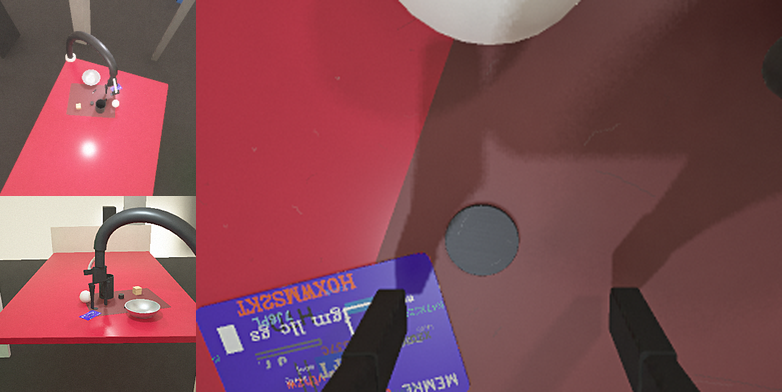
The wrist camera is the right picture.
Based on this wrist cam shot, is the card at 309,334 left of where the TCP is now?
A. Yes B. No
A

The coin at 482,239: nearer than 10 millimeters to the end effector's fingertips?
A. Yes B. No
B

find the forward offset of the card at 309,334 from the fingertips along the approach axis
14 millimeters

